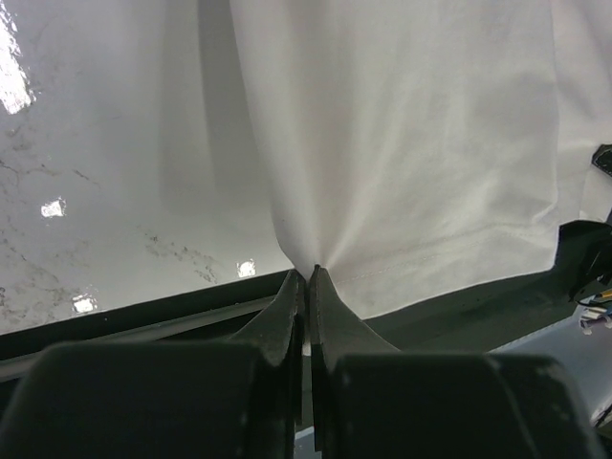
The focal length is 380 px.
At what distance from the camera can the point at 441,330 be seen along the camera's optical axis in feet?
0.97

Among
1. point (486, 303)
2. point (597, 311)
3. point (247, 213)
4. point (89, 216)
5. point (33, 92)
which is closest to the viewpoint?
point (33, 92)

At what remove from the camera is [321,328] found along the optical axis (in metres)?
0.09

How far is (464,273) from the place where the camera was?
186 mm

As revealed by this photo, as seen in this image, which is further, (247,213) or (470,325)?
(470,325)

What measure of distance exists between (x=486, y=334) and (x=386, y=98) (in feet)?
0.89

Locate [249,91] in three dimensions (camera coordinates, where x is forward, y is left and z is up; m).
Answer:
(0.124, 0.021, 0.047)

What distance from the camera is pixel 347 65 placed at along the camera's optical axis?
0.435ft

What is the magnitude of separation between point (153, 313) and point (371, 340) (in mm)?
131

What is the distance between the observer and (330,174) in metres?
0.14

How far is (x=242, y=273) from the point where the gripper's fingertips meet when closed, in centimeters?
5.0

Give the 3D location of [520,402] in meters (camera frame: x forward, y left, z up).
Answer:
(0.031, -0.017, -0.014)

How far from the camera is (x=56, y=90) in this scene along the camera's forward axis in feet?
0.39

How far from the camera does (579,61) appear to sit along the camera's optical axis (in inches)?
6.94

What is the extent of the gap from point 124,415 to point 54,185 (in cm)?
13.0

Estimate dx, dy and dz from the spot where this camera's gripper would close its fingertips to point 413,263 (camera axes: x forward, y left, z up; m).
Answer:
(0.022, -0.048, 0.004)

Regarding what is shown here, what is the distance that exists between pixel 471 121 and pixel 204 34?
4.56 inches

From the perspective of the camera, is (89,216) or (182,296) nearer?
(89,216)

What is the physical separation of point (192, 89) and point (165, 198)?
0.04 metres

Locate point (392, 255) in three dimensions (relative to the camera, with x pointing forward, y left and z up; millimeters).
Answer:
(165, -36, -11)

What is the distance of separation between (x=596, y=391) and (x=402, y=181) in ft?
2.33

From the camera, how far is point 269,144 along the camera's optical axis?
12.9 centimetres

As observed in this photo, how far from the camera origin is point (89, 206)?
140 mm

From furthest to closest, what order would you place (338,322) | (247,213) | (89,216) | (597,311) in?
(597,311) > (247,213) > (89,216) > (338,322)

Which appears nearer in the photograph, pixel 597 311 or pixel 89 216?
pixel 89 216

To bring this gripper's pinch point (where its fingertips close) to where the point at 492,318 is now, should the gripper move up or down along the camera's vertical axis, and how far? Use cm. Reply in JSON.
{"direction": "down", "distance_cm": 5.9}

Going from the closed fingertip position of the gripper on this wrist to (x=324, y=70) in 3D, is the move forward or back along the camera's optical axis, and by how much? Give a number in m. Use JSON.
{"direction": "back", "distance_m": 0.019}
